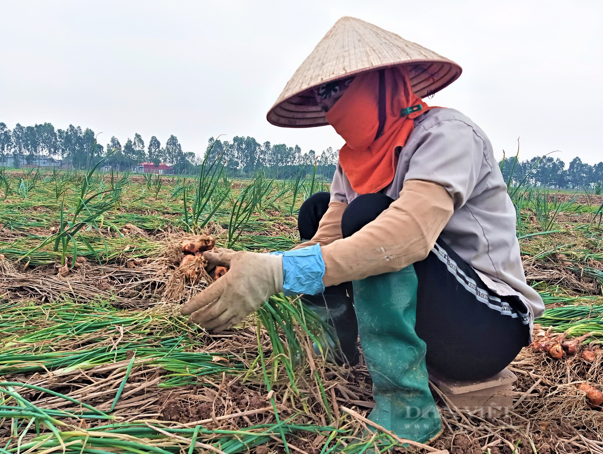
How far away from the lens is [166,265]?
191 cm

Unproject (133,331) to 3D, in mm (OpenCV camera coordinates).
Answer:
(-591, 367, 1461)

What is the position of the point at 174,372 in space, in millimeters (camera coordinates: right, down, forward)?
(-374, 426, 1216)

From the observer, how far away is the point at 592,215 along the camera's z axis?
5.20 meters

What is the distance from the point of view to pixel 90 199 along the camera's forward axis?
1930mm

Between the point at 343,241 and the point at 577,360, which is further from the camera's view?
the point at 577,360

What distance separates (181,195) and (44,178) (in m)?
3.89

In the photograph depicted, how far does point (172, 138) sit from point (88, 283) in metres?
51.8

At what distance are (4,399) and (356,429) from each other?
0.87m

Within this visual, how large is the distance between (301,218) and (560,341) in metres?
1.10

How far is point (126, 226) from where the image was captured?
274 cm

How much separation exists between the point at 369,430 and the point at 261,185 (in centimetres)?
217

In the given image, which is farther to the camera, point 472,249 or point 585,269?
point 585,269

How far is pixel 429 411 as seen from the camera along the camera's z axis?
1017mm

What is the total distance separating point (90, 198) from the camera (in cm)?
190

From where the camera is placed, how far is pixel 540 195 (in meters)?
4.93

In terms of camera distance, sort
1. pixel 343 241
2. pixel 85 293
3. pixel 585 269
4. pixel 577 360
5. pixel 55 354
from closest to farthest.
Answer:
pixel 343 241 → pixel 55 354 → pixel 577 360 → pixel 85 293 → pixel 585 269

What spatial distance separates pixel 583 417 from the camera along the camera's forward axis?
3.73 ft

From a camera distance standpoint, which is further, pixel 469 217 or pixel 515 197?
pixel 515 197

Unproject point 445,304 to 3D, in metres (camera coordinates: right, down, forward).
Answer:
(0.37, 0.20, 1.04)

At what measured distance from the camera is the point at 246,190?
207cm

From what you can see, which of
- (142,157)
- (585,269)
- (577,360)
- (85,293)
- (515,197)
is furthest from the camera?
(142,157)

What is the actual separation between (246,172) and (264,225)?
8.46 feet
